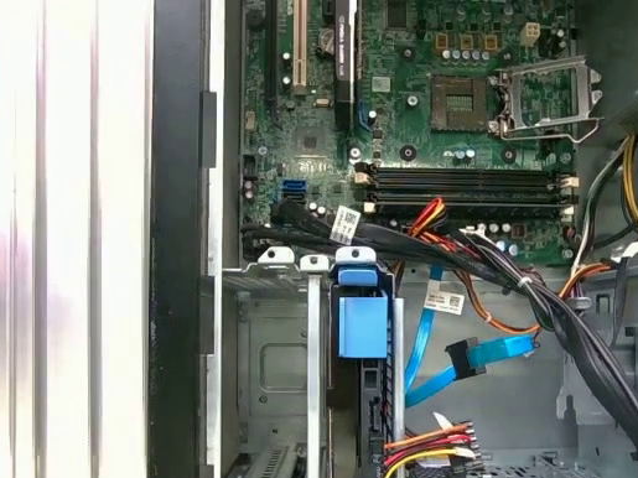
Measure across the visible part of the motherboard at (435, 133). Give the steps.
True size ≈ 23.5 cm
Endpoints: (244, 133), (569, 133)
Apparent size = 569 - 244 = 325 px
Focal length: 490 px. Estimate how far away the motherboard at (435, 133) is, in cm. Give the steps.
Depth = focal length * true size / apparent size = 490 * 23.5 / 325 = 35.4 cm
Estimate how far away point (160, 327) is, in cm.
19.2
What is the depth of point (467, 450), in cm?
23.2
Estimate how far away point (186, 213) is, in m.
0.194
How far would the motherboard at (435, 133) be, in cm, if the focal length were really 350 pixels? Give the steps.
Depth = focal length * true size / apparent size = 350 * 23.5 / 325 = 25.3 cm
